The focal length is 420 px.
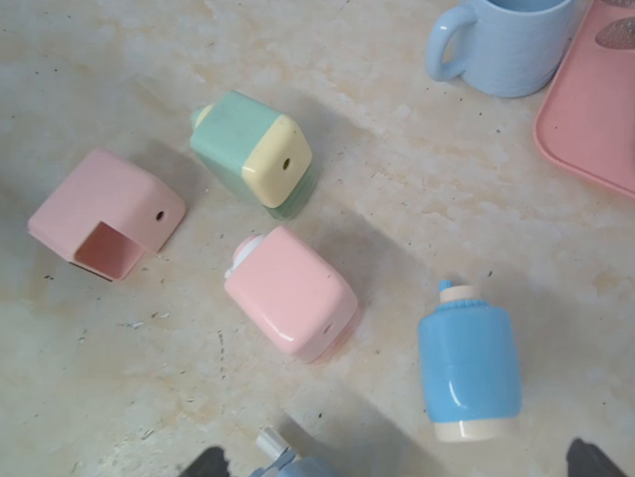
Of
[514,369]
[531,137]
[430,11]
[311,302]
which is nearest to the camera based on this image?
[514,369]

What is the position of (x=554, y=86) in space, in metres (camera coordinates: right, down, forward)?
(0.213, -0.127, 0.332)

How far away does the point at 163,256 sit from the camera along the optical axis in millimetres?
377

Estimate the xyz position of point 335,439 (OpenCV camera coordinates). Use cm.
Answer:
(1.6, 12.9, 29.8)

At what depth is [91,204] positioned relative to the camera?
33.9 cm

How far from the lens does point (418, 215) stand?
0.334m

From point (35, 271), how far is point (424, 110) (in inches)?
13.83

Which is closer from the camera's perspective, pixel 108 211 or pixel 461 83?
pixel 108 211

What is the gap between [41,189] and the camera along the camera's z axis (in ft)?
1.405

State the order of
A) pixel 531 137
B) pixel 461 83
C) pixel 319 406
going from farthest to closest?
pixel 461 83
pixel 531 137
pixel 319 406

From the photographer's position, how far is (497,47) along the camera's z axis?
306 mm

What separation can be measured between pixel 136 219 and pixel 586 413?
1.137ft

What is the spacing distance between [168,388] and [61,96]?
29.7 cm

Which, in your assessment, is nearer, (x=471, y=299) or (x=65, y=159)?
(x=471, y=299)

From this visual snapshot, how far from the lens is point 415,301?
1.025 feet

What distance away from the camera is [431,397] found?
0.739 ft

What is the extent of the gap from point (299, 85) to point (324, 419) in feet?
0.902

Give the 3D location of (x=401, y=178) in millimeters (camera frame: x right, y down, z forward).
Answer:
(74, -48, 348)

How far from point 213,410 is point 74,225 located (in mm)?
157

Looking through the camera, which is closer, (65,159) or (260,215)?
(260,215)

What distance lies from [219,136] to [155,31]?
0.231 meters

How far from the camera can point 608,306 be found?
27.5cm

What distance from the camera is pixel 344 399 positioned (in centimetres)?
30.4
